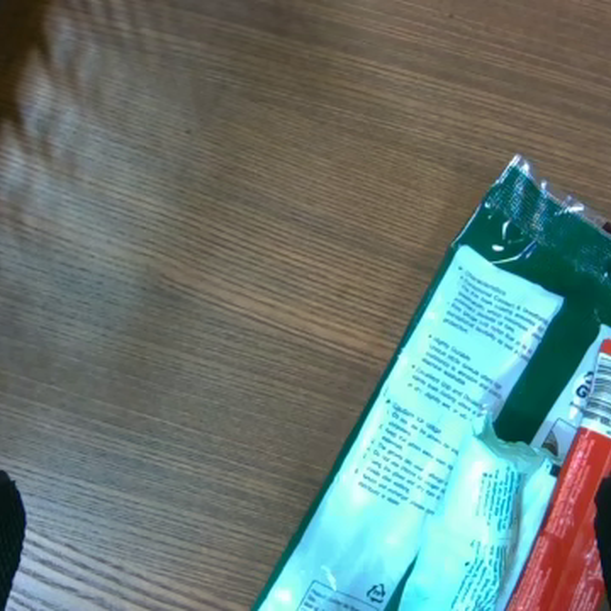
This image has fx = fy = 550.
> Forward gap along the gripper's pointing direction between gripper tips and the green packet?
It's 15 centimetres.
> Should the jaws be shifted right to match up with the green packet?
Yes
